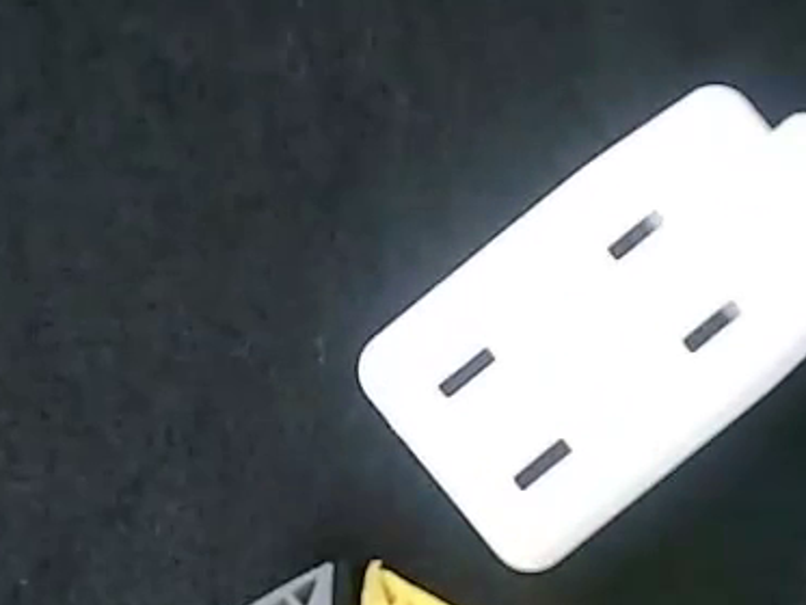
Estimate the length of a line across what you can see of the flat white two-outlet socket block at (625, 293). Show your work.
Actual span ≈ 2.9 cm
Endpoints: (547, 197), (730, 422)
Apparent span = √((730 - 547)² + (422 - 197)²) = 290 px
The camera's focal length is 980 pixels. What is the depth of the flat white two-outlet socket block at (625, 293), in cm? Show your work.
Depth = focal length · actual span / apparent span = 980 · 2.9 / 290 = 9.8 cm
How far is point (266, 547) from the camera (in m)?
0.120
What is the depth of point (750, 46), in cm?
11.8
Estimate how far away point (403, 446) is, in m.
0.120
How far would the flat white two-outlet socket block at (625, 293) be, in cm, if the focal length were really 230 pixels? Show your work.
Depth = focal length · actual span / apparent span = 230 · 2.9 / 290 = 2.3 cm
